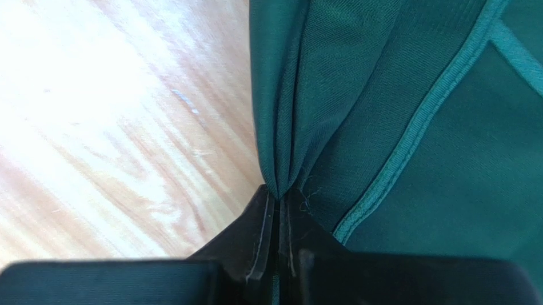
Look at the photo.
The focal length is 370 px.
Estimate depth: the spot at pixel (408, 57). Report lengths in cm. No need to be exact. 14
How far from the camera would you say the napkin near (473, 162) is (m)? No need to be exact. 0.15
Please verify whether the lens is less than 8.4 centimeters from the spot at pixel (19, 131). No
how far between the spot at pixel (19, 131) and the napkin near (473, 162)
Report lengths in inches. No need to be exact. 7
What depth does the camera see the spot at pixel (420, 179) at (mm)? 154
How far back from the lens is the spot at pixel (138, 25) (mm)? 136
